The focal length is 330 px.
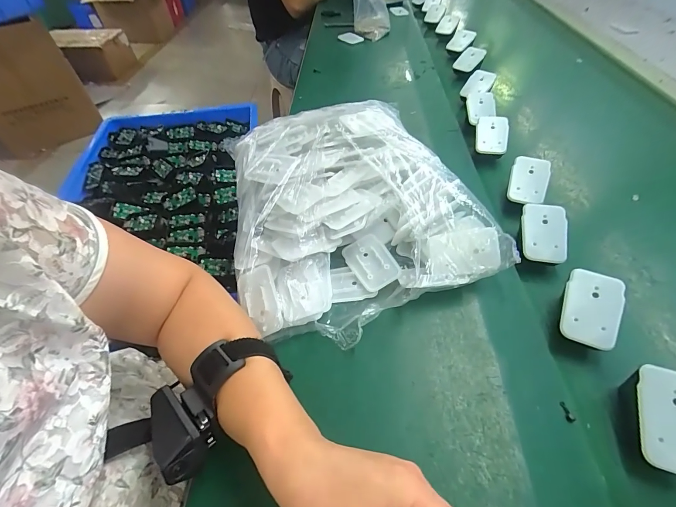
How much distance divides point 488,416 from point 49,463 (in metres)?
0.296

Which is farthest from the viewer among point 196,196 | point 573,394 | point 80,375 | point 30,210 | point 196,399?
point 196,196

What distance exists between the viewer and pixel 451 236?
1.082 feet

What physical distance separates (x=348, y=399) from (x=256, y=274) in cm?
14.7

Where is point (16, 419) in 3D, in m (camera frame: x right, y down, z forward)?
(-0.162, 0.084, 0.168)

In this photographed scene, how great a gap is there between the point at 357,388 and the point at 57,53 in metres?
1.934

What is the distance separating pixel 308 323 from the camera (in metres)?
0.318

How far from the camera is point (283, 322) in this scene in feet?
1.028

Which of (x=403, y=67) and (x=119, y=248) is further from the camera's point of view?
(x=403, y=67)

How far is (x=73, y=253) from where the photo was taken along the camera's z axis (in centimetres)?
20.9

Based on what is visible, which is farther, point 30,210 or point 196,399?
point 196,399

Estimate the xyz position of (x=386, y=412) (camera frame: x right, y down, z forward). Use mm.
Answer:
(40, 133, 276)

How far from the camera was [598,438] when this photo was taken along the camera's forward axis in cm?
25.7

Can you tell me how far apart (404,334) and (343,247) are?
0.392 ft

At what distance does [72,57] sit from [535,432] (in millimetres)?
2541

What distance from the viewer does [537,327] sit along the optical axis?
31.5cm

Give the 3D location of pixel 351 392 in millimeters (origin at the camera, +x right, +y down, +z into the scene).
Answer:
(12, 121, 289)

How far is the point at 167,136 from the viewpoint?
776 millimetres

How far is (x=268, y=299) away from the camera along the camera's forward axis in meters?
0.324

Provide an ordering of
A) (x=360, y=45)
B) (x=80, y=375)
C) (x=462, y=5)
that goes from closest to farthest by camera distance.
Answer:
(x=80, y=375) < (x=360, y=45) < (x=462, y=5)

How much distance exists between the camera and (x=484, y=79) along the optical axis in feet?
1.891

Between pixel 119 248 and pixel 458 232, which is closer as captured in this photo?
pixel 119 248

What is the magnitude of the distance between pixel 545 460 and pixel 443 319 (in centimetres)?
12.9
